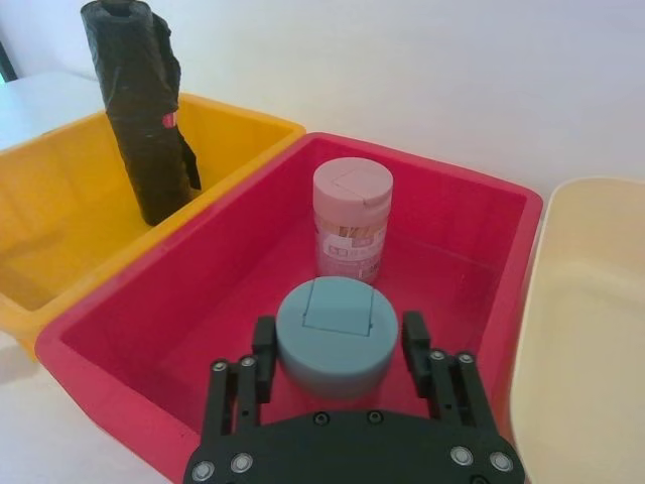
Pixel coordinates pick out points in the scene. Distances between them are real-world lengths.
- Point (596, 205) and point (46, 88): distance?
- 67.0 cm
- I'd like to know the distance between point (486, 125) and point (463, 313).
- 16.8 cm
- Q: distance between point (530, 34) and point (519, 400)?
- 25.1 cm
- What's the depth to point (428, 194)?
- 29.2 cm
